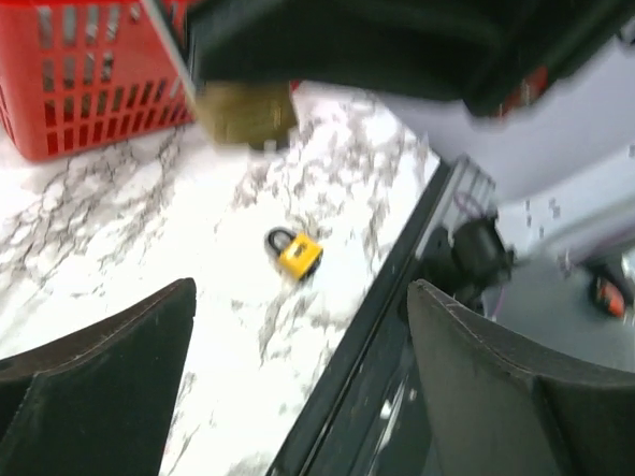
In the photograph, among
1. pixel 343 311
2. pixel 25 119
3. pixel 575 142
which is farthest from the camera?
pixel 575 142

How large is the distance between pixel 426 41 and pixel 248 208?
0.417m

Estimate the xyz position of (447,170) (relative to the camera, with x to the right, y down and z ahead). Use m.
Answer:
(0.240, -0.125, 0.773)

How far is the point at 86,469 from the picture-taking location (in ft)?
0.267

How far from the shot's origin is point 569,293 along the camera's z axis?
0.788m

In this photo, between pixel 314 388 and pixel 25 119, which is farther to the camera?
pixel 314 388

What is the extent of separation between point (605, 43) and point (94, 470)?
15.5 centimetres

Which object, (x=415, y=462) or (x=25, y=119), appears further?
(x=415, y=462)

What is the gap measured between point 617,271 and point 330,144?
0.670m

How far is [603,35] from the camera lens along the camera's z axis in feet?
0.342

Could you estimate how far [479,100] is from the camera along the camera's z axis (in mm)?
126

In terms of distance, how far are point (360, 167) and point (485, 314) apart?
11.70 inches

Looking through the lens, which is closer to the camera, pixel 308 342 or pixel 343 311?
pixel 308 342

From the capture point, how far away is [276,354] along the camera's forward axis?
45.3 cm

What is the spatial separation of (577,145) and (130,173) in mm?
686

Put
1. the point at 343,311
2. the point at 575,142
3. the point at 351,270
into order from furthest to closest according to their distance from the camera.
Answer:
1. the point at 575,142
2. the point at 351,270
3. the point at 343,311

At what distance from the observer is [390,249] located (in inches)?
23.97

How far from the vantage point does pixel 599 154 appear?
0.683 meters

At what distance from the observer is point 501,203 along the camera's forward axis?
80.7 cm

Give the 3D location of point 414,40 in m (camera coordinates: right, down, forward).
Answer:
(0.027, -0.055, 0.115)

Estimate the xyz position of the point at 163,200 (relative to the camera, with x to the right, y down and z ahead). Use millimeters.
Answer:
(-170, -42, 466)

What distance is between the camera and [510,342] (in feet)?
0.293

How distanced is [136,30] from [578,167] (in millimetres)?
708
